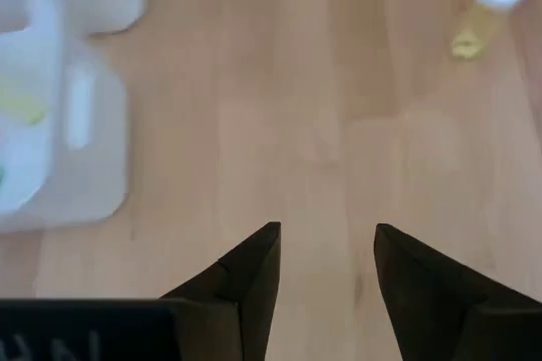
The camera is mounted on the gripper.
the yellowish bottle located at [488, 14] along-axis distance ahead of gripper = 13.5 cm
the yellowish bottle located at [488, 14] offset left or right of the gripper = 11.0 cm to the right
TCP vertical move in camera frame for the yellowish bottle located at [488, 14] = up
